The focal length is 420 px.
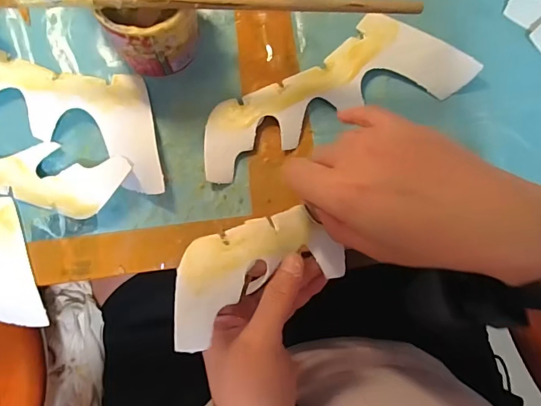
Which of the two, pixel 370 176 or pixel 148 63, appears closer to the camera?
pixel 370 176

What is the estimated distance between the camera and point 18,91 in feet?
1.012

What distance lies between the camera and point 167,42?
0.277 m

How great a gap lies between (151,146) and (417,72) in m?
0.216

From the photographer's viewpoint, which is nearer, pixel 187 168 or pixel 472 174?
pixel 472 174

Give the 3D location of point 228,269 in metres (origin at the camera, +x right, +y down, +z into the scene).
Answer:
(-0.024, 0.039, 0.244)

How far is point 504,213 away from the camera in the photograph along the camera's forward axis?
20.5 centimetres

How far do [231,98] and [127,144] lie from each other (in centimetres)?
8.5

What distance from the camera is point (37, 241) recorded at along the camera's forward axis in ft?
1.018

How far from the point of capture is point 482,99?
347mm

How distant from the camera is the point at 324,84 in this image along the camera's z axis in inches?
12.97

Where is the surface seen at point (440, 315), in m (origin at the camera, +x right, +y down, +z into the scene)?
(0.098, 0.065, 0.243)

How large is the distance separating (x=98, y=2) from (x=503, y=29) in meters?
0.317

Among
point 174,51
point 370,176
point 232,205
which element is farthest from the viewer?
point 232,205

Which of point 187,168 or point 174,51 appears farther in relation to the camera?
point 187,168

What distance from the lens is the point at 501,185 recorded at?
0.695 ft

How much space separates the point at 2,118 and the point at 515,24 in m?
0.418

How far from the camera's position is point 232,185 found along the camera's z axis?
0.327 metres

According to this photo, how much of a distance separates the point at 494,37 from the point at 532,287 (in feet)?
0.770

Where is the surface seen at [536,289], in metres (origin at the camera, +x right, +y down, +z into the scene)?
(0.132, 0.043, 0.209)

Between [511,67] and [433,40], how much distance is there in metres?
0.075

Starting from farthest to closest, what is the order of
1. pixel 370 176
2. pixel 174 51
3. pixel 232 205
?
pixel 232 205 > pixel 174 51 > pixel 370 176

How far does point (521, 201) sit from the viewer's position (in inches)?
8.20
